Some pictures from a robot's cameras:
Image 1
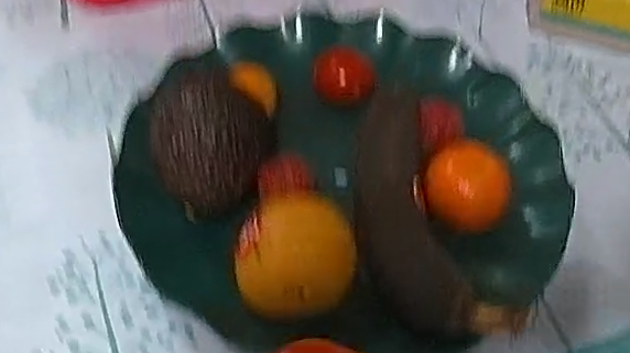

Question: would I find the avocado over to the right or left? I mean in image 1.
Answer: left

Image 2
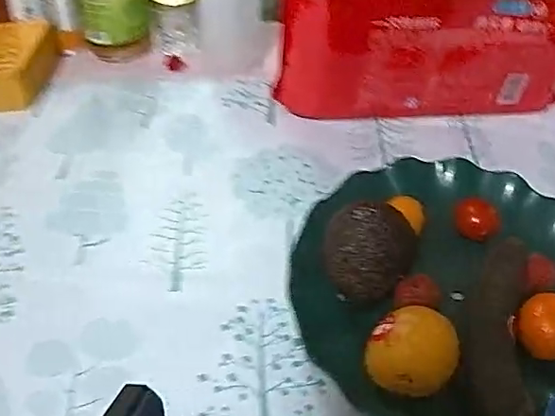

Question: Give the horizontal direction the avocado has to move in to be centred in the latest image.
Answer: left

